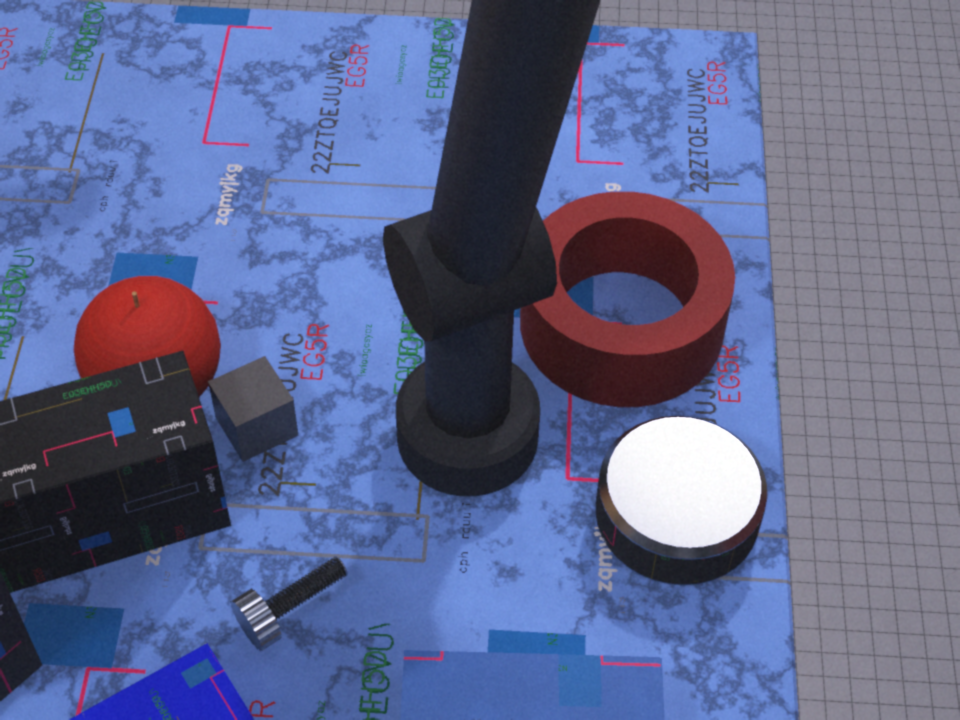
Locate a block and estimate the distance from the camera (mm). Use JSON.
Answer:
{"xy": [253, 408], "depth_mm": 853}

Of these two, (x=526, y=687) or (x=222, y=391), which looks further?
(x=222, y=391)

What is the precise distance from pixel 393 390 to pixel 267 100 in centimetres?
24.0

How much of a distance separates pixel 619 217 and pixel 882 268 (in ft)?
3.264

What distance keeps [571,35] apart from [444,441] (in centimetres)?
31.8

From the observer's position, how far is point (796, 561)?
63.48 inches

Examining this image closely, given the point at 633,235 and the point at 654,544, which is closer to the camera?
the point at 654,544

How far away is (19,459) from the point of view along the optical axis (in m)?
0.778

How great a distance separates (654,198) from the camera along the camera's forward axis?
3.030ft

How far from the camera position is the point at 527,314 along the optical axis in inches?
35.22

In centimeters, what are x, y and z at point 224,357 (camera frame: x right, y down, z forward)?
(-14.2, -0.1, 91.4)

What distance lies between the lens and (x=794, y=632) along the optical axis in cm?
156.6

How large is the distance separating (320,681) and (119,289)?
22.9cm

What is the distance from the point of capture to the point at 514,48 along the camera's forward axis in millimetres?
569

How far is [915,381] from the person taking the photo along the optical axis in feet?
5.723

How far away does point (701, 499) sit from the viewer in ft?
2.693

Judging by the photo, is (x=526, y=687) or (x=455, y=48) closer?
(x=526, y=687)

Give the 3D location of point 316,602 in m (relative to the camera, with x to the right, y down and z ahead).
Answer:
(-0.082, 0.121, 0.823)
